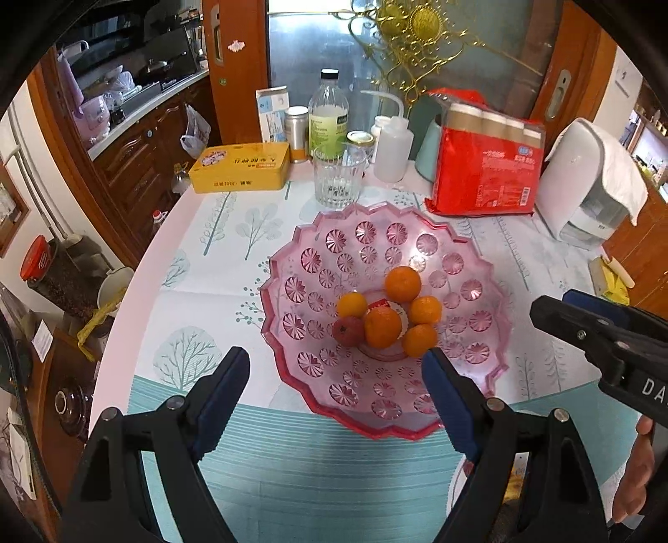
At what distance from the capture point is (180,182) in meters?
1.245

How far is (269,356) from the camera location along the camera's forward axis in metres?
0.279

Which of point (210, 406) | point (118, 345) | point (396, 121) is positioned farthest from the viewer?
point (396, 121)

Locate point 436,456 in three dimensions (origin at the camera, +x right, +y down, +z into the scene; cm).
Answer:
(11.7, 19.3, 22.3)

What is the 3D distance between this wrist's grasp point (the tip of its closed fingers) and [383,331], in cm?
14.4

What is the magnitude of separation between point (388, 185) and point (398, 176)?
0.098ft

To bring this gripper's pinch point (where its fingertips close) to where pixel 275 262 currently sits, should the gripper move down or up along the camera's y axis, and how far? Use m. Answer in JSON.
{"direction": "up", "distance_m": 0.057}

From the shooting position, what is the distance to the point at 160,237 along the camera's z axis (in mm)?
369

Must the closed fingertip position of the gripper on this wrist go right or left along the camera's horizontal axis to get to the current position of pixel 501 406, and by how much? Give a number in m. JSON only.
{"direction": "right", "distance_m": 0.058}

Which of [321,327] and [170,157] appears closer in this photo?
[321,327]

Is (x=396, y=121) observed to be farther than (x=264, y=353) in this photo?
Yes

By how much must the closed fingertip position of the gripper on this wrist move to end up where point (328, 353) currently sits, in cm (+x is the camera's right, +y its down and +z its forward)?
(-0.4, 3.9, 13.2)

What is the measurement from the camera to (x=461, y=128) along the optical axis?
1.022ft

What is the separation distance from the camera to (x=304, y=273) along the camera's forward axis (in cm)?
29.1

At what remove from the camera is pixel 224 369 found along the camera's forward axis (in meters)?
0.092

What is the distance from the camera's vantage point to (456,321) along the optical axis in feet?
0.948

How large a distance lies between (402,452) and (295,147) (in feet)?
1.742

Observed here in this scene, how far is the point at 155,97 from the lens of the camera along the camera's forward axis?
892mm

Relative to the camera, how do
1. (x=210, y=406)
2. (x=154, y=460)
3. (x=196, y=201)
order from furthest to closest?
(x=196, y=201)
(x=154, y=460)
(x=210, y=406)

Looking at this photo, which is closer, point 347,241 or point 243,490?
point 243,490

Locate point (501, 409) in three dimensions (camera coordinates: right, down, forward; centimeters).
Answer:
(5.7, 4.3, 6.6)

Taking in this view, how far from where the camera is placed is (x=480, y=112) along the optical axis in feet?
0.982

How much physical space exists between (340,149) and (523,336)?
0.448 m

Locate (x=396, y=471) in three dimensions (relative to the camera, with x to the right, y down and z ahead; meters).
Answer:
(0.068, 0.201, 0.216)

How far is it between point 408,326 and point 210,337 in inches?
9.61

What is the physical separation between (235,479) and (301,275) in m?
0.244

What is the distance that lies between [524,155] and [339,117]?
1.171 ft
